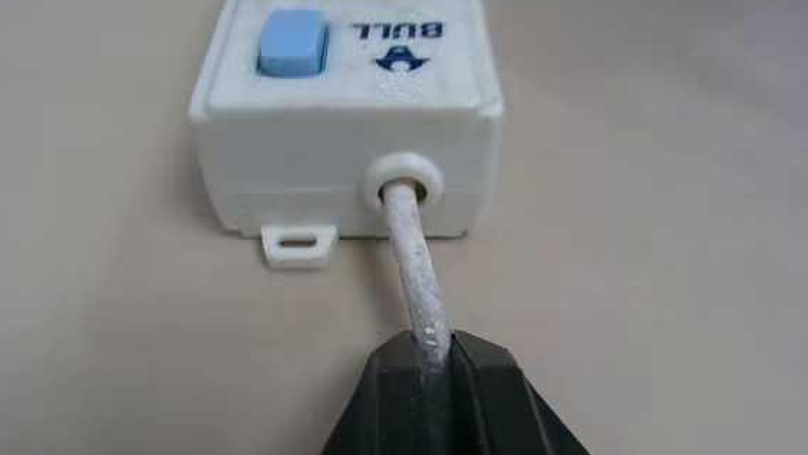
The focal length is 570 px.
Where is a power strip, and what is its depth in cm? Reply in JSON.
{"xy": [349, 82], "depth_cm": 10.2}
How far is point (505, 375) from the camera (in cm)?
7.7
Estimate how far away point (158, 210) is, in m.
0.129
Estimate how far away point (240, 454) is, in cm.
9.6
